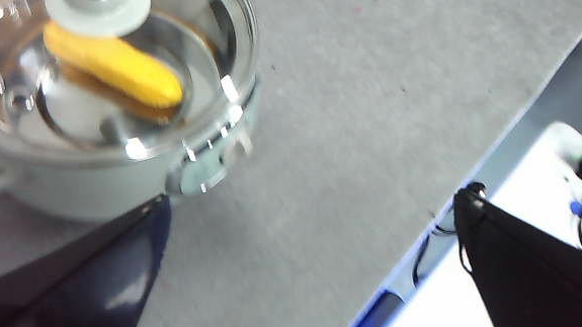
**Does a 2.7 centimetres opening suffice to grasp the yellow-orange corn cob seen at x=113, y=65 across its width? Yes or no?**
no

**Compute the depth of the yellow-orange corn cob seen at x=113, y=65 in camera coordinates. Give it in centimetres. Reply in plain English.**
The yellow-orange corn cob seen at x=113, y=65 appears at a camera distance of 40.7 centimetres.

